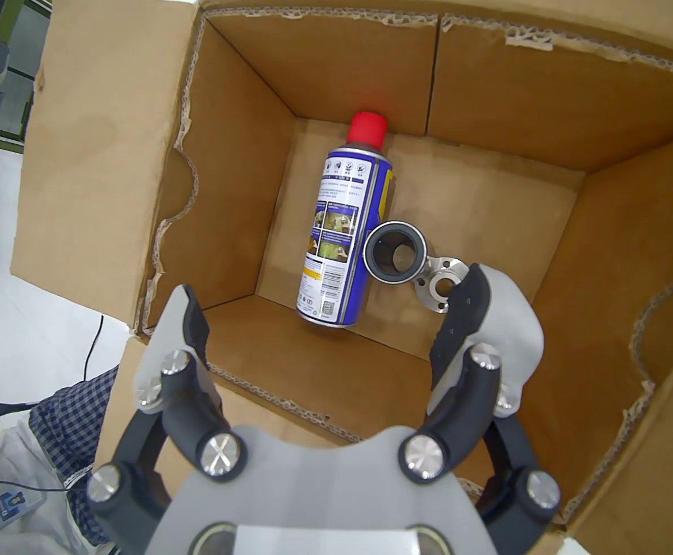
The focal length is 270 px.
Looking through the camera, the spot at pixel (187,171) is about 0.186m away.
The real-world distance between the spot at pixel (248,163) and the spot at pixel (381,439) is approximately 0.248m.
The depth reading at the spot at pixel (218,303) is 0.274m.
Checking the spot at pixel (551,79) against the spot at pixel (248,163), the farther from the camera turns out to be the spot at pixel (248,163).
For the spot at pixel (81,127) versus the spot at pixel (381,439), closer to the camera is the spot at pixel (381,439).
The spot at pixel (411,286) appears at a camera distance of 0.286m.
